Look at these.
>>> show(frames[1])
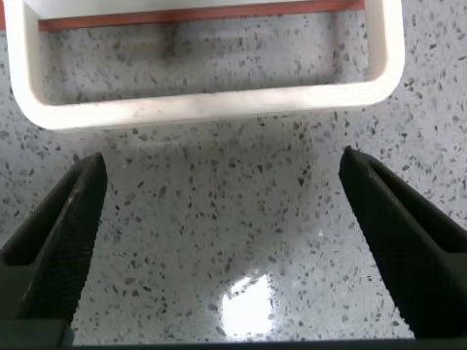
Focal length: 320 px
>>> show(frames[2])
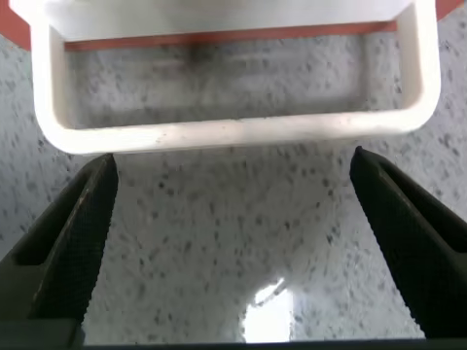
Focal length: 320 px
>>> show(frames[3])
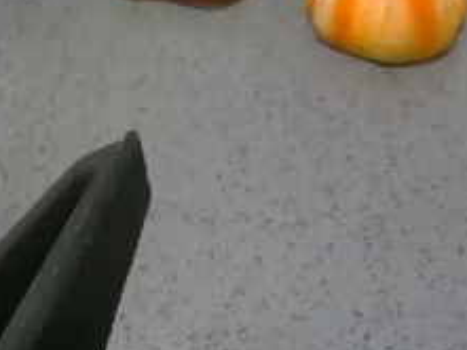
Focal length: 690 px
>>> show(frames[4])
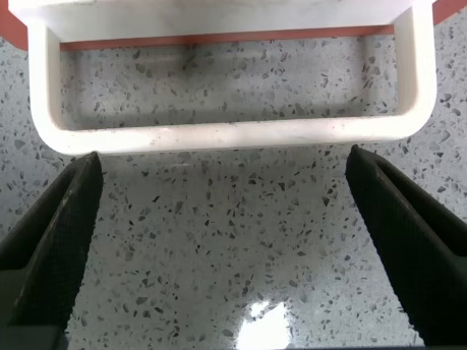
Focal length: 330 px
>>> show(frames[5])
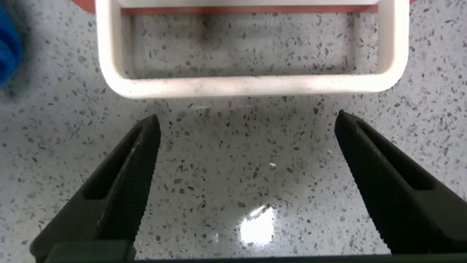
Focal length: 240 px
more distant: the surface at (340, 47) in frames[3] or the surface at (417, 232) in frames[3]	The surface at (340, 47) in frames[3].
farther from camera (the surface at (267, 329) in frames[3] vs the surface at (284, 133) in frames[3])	The surface at (284, 133) in frames[3].
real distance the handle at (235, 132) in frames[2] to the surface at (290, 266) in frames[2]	8 cm.
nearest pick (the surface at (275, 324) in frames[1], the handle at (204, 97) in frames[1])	The handle at (204, 97) in frames[1].
